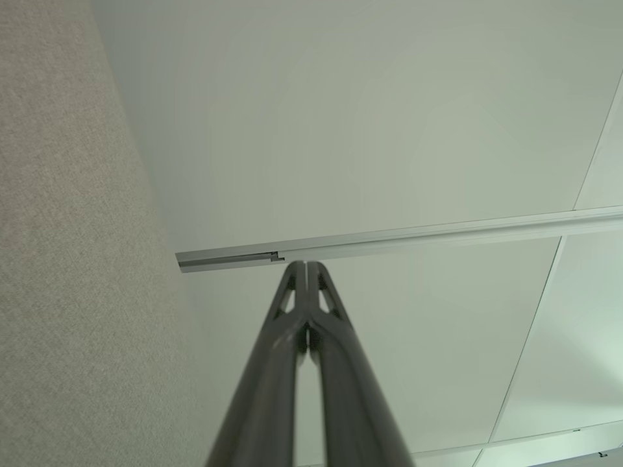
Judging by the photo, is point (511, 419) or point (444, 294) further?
point (511, 419)

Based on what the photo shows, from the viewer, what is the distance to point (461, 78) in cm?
62.1

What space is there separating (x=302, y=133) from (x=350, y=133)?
0.097 metres

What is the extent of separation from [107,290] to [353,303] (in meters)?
0.700

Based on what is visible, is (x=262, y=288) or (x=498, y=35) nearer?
(x=498, y=35)

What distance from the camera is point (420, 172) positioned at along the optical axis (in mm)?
710

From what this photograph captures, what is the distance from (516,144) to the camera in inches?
27.30

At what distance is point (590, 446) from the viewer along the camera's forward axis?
1381 millimetres

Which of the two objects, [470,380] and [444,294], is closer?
[444,294]

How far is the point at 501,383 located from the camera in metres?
1.106

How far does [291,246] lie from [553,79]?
2.137 ft

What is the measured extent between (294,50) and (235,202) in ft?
1.042

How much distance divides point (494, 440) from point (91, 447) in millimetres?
1645

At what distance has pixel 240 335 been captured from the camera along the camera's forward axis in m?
0.895

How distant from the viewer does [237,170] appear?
0.670 meters

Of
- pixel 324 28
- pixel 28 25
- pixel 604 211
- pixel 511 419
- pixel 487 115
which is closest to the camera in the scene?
pixel 28 25

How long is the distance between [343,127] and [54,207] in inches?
21.16

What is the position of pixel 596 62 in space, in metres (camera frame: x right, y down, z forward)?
(0.572, -0.344, 0.621)

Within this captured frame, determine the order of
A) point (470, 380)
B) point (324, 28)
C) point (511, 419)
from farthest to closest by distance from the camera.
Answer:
point (511, 419)
point (470, 380)
point (324, 28)

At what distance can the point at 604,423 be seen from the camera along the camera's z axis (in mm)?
1312

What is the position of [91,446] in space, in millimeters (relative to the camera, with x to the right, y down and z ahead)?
(-151, 146, 205)

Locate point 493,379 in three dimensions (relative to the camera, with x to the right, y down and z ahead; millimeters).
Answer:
(647, 521, 1091)

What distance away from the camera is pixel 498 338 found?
0.997 m
